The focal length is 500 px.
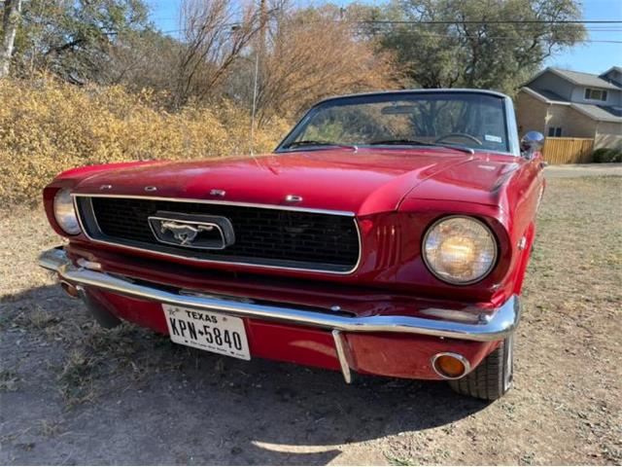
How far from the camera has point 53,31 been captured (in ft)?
41.8

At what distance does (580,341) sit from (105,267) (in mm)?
2697

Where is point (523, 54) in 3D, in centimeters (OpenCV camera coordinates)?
(1384, -1162, 3244)

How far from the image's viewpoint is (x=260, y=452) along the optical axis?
1.96 meters

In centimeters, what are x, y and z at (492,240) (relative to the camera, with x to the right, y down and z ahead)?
(59, 2, 163)

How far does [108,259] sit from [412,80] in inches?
1086

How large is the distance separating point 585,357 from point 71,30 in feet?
47.9

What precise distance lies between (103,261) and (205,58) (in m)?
11.6

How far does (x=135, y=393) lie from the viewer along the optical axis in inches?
93.3

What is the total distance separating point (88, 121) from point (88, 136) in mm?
212

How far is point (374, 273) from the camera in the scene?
175 cm

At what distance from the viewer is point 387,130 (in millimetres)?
3213

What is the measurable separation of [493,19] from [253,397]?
33.3m

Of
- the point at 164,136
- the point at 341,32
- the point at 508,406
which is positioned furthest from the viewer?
the point at 341,32

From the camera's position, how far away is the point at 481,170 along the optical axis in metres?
2.12

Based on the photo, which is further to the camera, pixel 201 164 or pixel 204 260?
pixel 201 164

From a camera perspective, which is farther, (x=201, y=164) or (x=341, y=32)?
(x=341, y=32)

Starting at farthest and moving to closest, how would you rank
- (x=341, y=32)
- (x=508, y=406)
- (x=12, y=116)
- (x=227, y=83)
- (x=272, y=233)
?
(x=341, y=32), (x=227, y=83), (x=12, y=116), (x=508, y=406), (x=272, y=233)

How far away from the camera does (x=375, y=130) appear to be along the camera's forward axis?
10.7 feet

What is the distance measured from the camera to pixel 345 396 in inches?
93.5

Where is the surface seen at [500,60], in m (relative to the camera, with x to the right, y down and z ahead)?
(11.83, -10.80, 31.16)

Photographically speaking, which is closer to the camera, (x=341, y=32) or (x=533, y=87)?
(x=341, y=32)

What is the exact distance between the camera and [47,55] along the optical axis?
12312 mm
